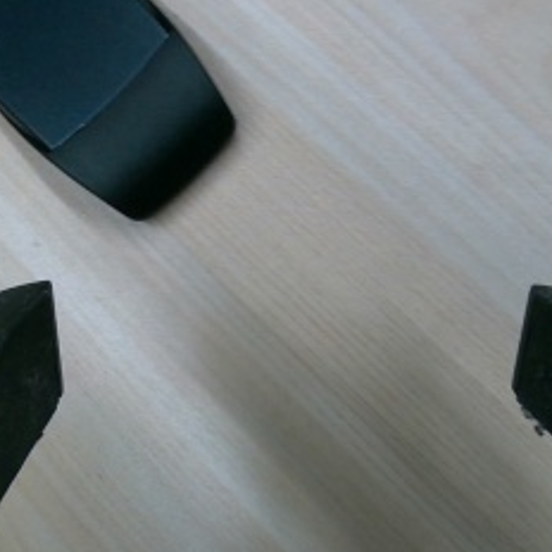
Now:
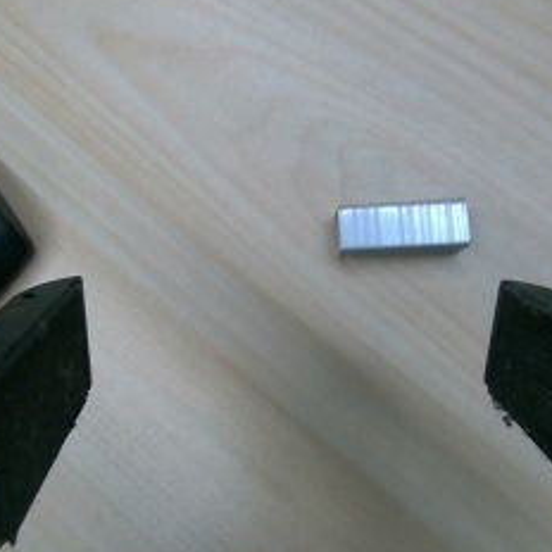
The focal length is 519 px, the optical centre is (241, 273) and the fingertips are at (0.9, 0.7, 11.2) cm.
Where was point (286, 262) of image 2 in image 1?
[530, 162]
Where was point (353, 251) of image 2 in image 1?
out of view
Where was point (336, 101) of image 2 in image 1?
out of view
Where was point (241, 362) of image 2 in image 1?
[470, 271]
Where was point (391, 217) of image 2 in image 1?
out of view
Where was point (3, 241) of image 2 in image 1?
[205, 117]
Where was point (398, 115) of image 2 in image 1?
out of view
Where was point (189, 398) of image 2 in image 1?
[409, 308]
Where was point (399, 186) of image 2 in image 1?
out of view
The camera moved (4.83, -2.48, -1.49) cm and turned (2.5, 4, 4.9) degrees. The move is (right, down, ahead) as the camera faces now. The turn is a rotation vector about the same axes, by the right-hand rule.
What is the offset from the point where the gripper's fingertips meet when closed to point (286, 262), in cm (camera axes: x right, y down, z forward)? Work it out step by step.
Same point in image 1: (530, 162)
Lens distortion: small
With the camera's turn undone = (530, 162) rotated by (-2.5, -4, -4.9) degrees = (473, 167)
Disparity in x = 473 - 286 = 187 px
Pixels from centre = 473 - 241 = 232 px
Depth = (focal length * move right - pixels from centre * move ahead) / disparity = (519 * 4.83 - 232 * (-1.49)) / 187 = (2506.77 - (-345.68)) / 187 = 2852.45 / 187 = 15.3 cm
Right of the camera = (x - centre x) * depth / focal length = (286 - 241) * 15.3 / 519 = 1.3 cm
Down from the camera = (y - centre y) * depth / focal length = (262 - 273) * 15.3 / 519 = -0.3 cm
Offset = (right, down, depth) - fingertips = (1.3, -0.3, 15.3) - (0.9, 0.7, 11.2) = (0.4, -1.0, 4.1) cm
Would the fingertips close on that exact spot? no
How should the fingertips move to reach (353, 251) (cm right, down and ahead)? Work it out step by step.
Same point in image 1: out of view, so can't triangulate
Depth by eye: about 14.1 cm
Right of the camera = (x - centre x) * depth / focal length = (353 - 241) * 14.1 / 519 = 3.0 cm
Down from the camera = (y - centre y) * depth / focal length = (251 - 273) * 14.1 / 519 = -0.6 cm
Offset = (right, down, depth) - fingertips = (3.0, -0.6, 14.1) - (0.9, 0.7, 11.2) = (2.1, -1.3, 2.9) cm
Would the fingertips close on that exact spot? no
